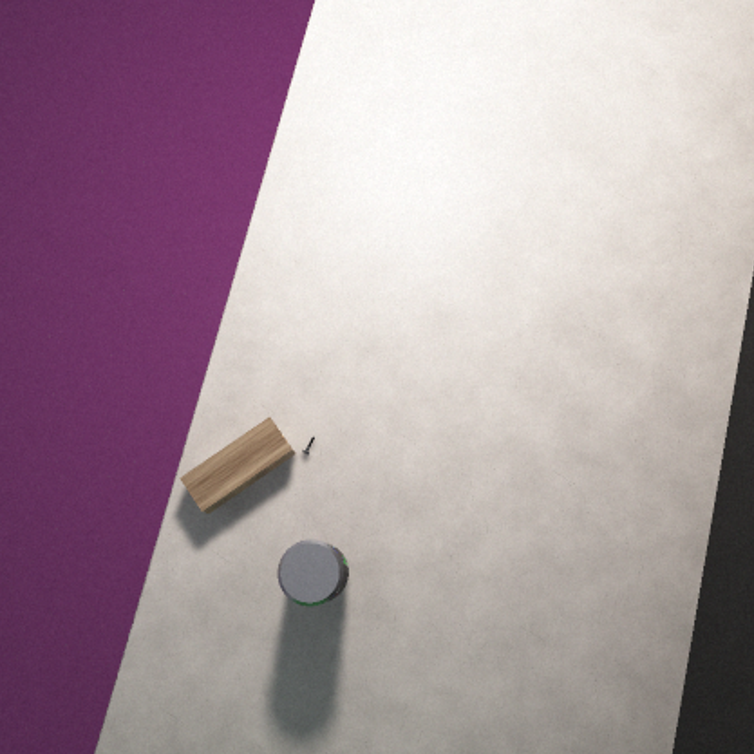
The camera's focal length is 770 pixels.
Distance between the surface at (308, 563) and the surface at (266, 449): 17.1 cm
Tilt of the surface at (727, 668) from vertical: 0 degrees
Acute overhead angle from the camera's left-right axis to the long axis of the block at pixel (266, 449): 35 degrees
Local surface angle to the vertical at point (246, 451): 90 degrees
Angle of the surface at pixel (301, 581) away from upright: 90 degrees
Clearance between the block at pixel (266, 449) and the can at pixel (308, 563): 10.5 cm
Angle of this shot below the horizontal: 76 degrees
